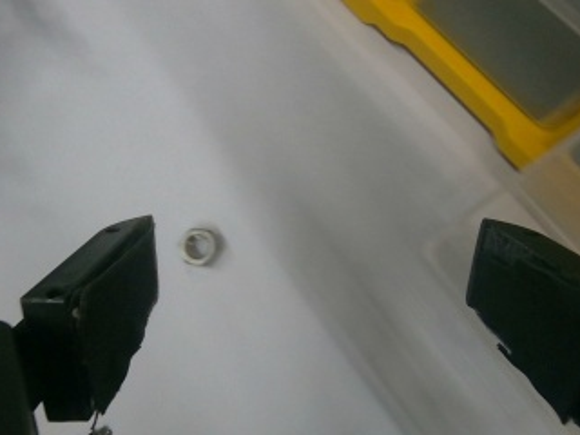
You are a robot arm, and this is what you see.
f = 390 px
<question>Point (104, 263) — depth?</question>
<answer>72 millimetres</answer>
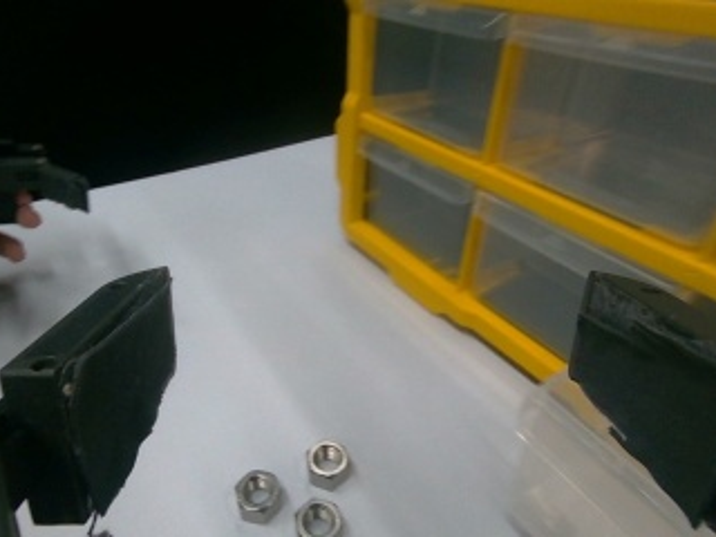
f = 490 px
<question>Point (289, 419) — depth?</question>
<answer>282 millimetres</answer>
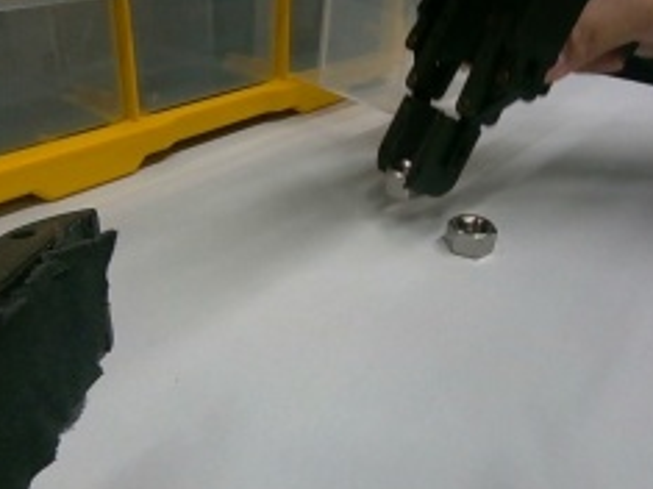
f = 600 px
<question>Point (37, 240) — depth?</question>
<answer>84 millimetres</answer>
